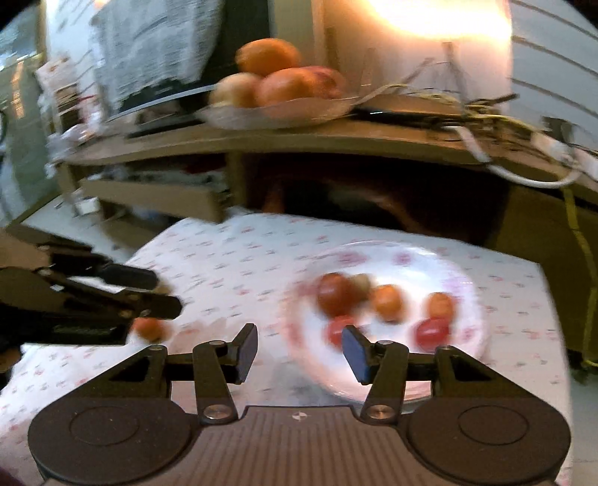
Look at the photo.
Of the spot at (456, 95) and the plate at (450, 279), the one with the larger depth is the spot at (456, 95).
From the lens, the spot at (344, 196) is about 45cm away.
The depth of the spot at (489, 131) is 32cm.
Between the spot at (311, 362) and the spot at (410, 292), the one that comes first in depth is the spot at (311, 362).
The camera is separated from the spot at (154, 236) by 69cm.
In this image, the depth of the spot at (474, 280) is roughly 27cm.
